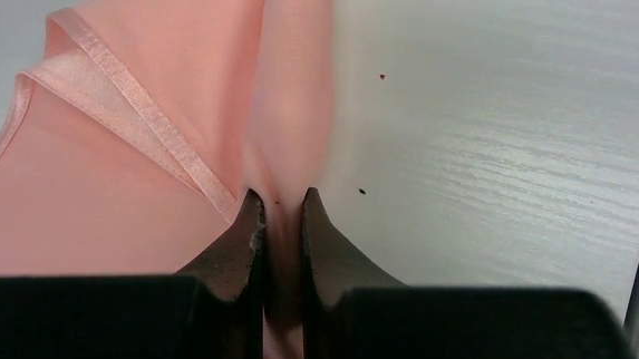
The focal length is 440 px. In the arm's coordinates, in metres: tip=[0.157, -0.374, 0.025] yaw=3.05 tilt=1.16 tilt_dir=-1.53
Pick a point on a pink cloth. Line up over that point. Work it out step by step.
Pink cloth: at (178, 93)
Spot straight below the gripper: (283, 199)
Error right in the picture ~ -0.052 m
Error up in the picture ~ 0.050 m
Picture right, in the arm's axes = (cos(yaw), sin(yaw)) = (cos(3.05), sin(3.05)) = (-0.996, 0.091)
Picture up, in the arm's axes = (-sin(yaw), cos(yaw)) = (-0.091, -0.996)
Move = error right * picture right + error up * picture up = -0.052 * (-0.996, 0.091) + 0.050 * (-0.091, -0.996) = (0.047, -0.055) m
New position = tip + move = (0.157, -0.374) + (0.047, -0.055) = (0.204, -0.429) m
Length of the move = sqrt(0.047**2 + (-0.055)**2) = 0.072 m
Lined up already (within 0.02 m)? 0.072 >= 0.02, so no
